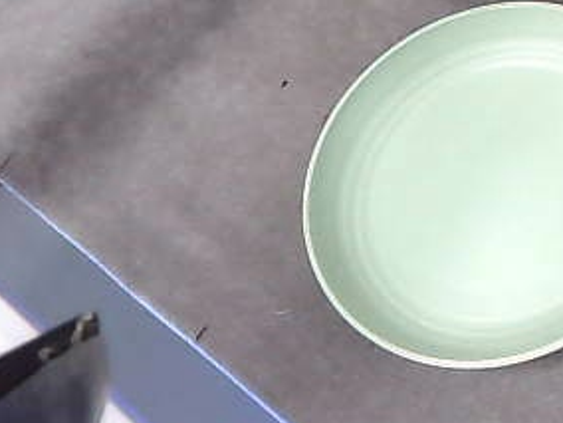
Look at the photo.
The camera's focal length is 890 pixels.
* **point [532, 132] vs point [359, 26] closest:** Point [532, 132]
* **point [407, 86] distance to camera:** 19.1 in
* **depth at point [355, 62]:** 21.0 in
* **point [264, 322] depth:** 19.3 in
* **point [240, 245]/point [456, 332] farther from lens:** Point [240, 245]
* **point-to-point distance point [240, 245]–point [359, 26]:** 6.0 in
